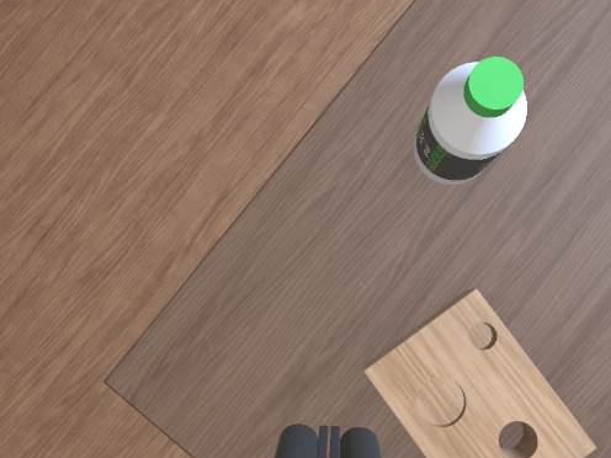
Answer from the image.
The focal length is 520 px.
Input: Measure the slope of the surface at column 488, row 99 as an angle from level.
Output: 1°
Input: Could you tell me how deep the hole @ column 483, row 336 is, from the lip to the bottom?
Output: 1.3 centimeters
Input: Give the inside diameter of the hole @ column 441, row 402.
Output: 3.5 centimeters
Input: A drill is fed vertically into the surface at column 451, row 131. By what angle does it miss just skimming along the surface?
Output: 35°
